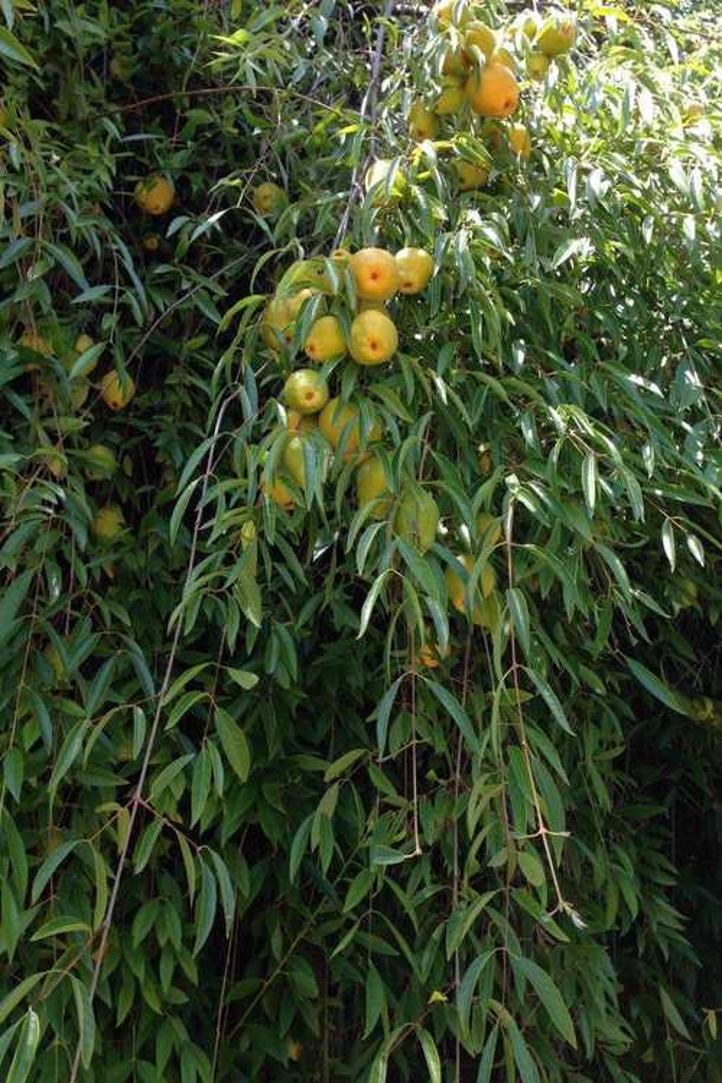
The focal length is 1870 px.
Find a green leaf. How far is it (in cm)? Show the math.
Location: (547, 997)
Endpoints: (520, 958), (575, 1047)
Span in pixels = √((575 - 520)² + (1047 - 958)²) = 105 px
Real span ≈ 10.0 cm
Distance = focal length × real span / span in pixels = 1870 × 10.0 / 105 = 178.1 cm
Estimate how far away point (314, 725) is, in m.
2.281
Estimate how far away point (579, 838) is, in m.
2.420
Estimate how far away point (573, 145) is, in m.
2.168
